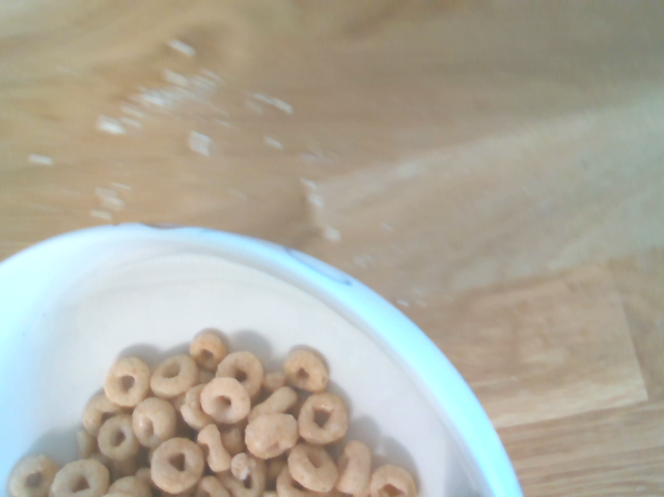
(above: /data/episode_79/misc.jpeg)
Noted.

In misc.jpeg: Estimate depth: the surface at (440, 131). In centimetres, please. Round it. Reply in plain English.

The distance between the lens and the surface at (440, 131) is 23 cm.

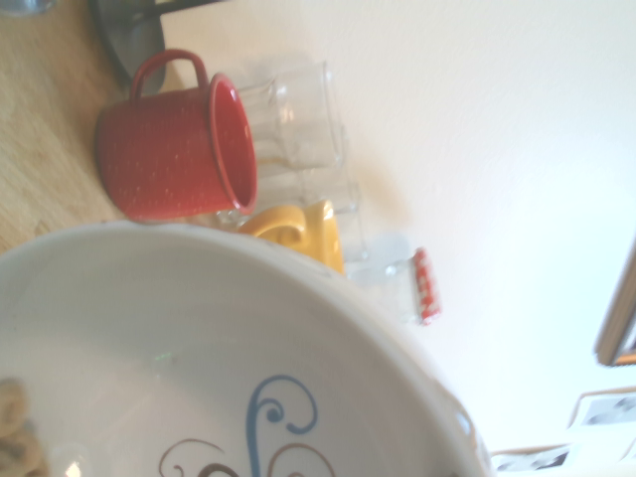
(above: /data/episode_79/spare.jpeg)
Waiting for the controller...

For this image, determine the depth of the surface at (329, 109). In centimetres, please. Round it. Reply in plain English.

In this image, the depth of the surface at (329, 109) is roughly 52 cm.

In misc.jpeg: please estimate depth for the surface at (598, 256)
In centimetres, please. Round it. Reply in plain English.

The surface at (598, 256) sits 22 cm from the camera.

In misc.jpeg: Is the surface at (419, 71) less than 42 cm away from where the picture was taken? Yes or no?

Yes

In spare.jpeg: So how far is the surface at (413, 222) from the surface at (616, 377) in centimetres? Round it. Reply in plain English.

Between the surface at (413, 222) and the surface at (616, 377), the distance is 54 cm.

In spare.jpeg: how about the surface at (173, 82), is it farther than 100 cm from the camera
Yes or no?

No

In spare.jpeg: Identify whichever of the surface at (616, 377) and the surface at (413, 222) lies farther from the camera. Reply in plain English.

When the surface at (616, 377) and the surface at (413, 222) are compared by camera distance, the farther is the surface at (616, 377).

